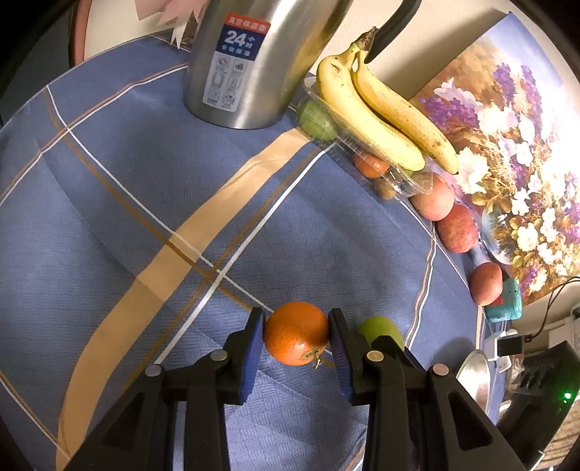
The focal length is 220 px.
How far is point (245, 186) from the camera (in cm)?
17.6
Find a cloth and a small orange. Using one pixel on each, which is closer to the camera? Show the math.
Cloth: pixel (117, 187), depth ≈ 12.7 cm
Small orange: pixel (297, 329), depth ≈ 10.4 cm
Compare the depths: 10.4 < 12.7
Closer to the camera: small orange
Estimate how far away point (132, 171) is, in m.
0.136
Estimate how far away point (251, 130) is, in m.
0.199
